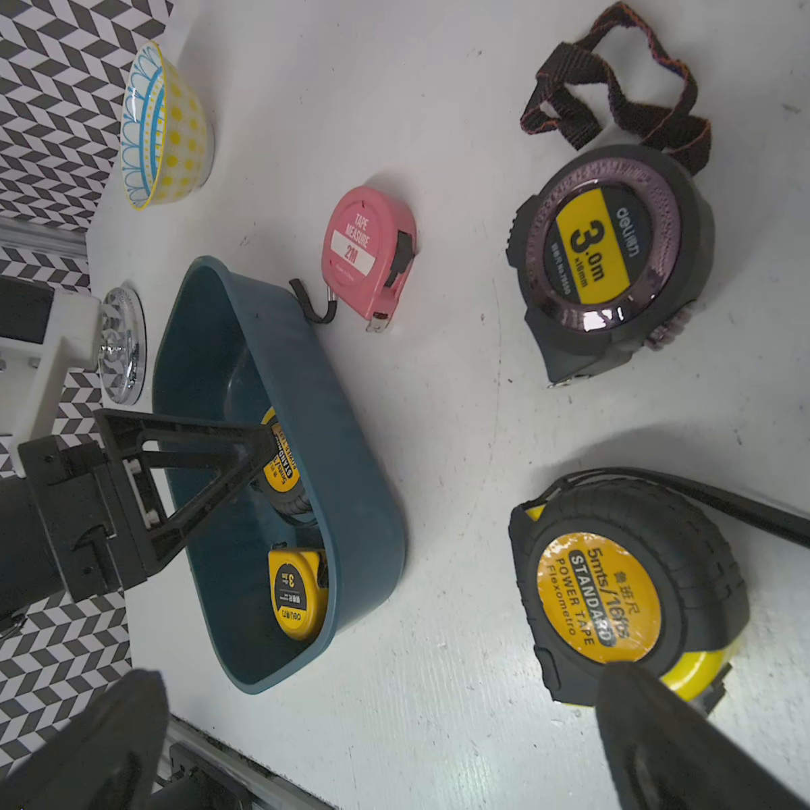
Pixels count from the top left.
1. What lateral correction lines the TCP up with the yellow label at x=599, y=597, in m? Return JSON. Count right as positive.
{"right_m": 0.077}
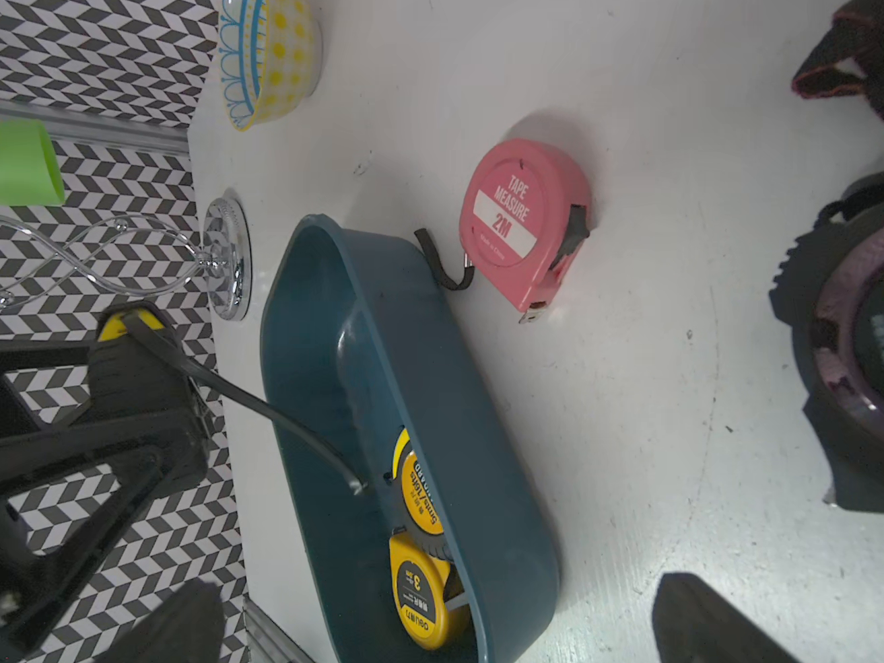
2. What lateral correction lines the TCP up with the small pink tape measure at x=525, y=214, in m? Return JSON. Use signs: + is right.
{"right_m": 0.045}
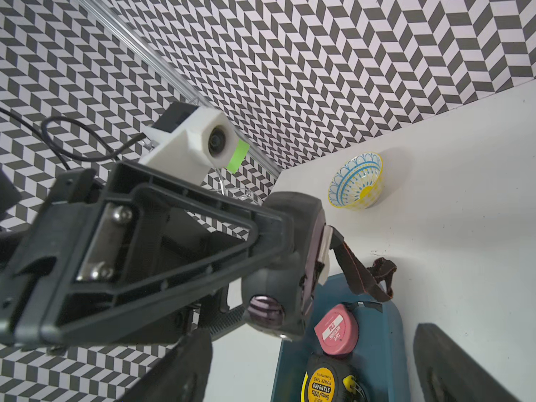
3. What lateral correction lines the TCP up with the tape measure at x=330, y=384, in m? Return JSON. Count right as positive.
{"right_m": 0.039}
